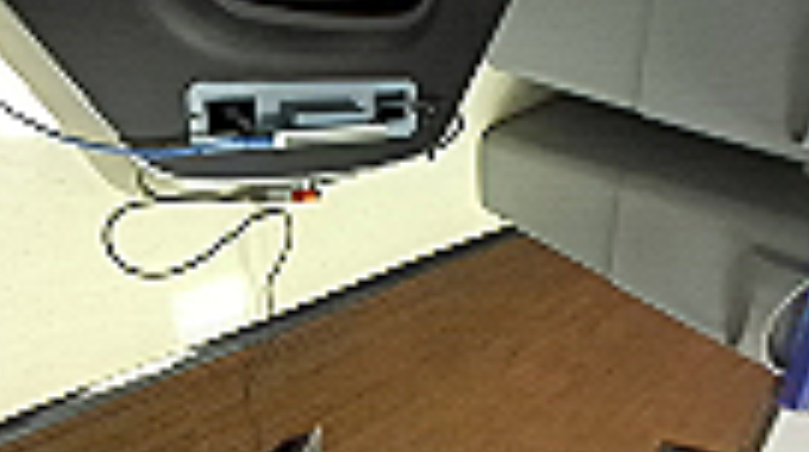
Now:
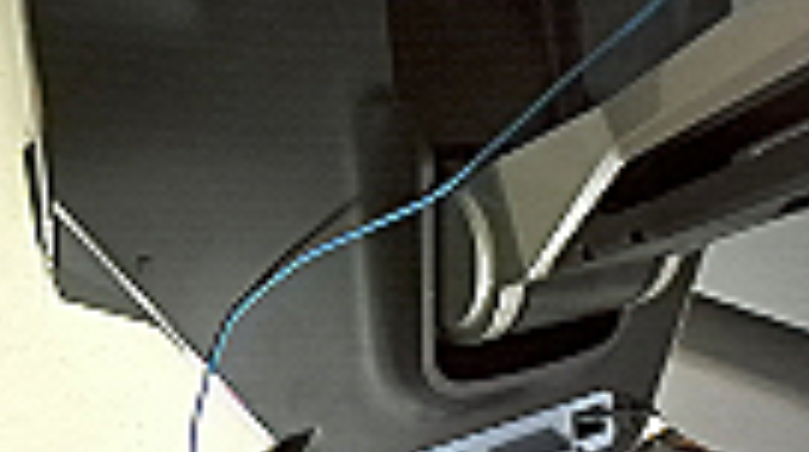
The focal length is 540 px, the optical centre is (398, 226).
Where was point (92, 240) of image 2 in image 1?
out of view
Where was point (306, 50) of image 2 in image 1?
out of view
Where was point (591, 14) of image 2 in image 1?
out of view
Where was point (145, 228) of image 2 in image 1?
out of view
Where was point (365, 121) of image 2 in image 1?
out of view
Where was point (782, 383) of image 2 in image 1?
[587, 159]
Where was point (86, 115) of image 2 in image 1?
out of view
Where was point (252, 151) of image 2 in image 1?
out of view
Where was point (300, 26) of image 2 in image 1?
out of view
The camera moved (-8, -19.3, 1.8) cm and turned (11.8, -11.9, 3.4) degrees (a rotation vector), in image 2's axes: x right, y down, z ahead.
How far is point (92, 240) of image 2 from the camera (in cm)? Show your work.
Match in image 1: out of view, so can't triangulate
Depth by eye ~ 32.4 cm
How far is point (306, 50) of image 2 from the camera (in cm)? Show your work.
Match in image 1: out of view, so can't triangulate
Depth by eye ~ 36.6 cm
